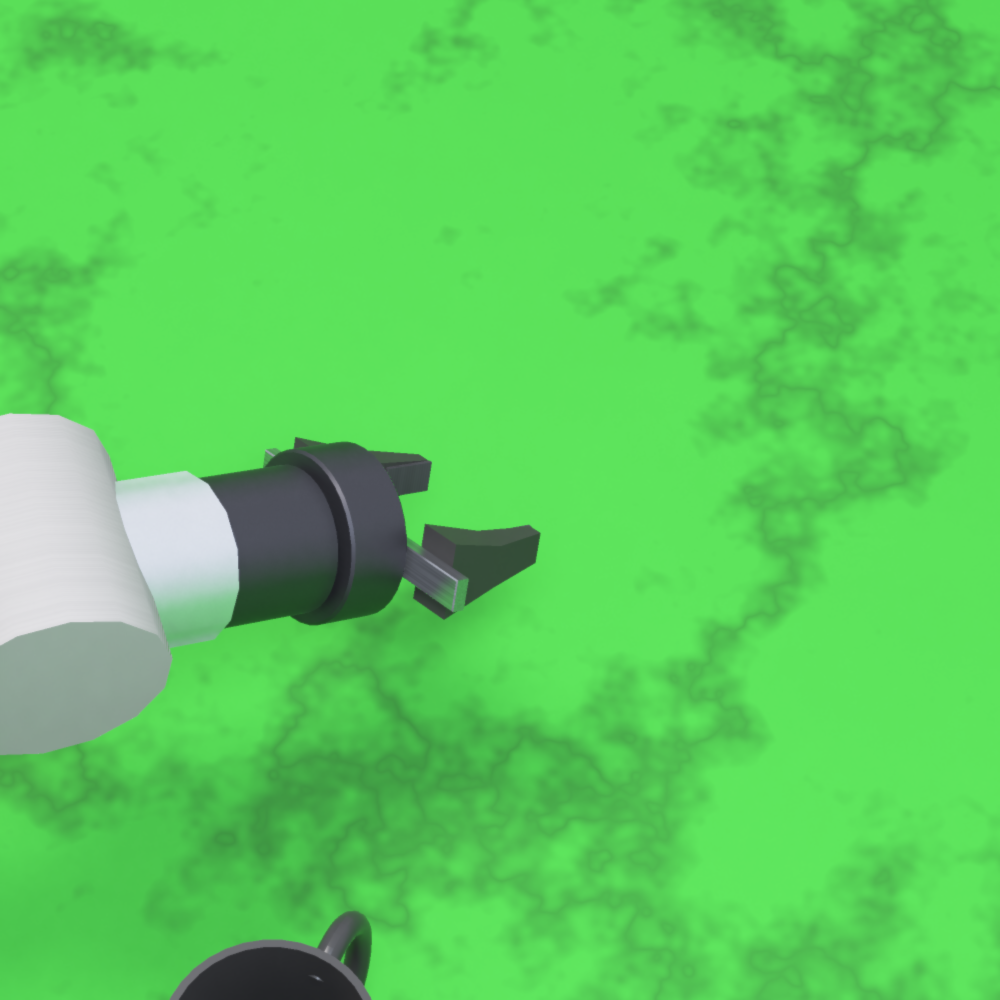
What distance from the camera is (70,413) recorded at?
4.716 feet

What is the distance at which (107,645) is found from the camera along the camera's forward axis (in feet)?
3.714

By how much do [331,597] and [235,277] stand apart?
29.0cm

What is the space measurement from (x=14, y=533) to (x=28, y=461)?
0.101 ft

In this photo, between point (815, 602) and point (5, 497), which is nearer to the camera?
point (5, 497)

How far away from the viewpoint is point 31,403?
1440 millimetres

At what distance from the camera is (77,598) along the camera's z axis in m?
1.120

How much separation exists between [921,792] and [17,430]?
0.416 m

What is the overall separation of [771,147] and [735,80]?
1.71 inches

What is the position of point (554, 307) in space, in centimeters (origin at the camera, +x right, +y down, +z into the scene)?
(2.5, -8.7, 147.5)

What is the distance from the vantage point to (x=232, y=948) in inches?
46.26

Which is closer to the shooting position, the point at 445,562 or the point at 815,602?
the point at 445,562

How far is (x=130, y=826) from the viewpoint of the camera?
52.19 inches

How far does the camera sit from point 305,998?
1.208 metres

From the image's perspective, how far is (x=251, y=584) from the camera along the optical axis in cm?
119.7

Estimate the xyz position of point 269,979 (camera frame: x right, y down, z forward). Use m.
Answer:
(-0.084, 0.175, 1.198)

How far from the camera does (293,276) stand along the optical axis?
1.482 m

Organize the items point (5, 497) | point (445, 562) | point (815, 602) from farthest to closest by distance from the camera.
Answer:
point (815, 602) → point (445, 562) → point (5, 497)

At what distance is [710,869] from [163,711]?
0.771 ft

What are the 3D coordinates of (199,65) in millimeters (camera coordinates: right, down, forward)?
(-142, -206, 1550)

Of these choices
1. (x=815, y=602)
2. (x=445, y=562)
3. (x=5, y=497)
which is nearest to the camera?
(x=5, y=497)

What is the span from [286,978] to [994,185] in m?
0.549
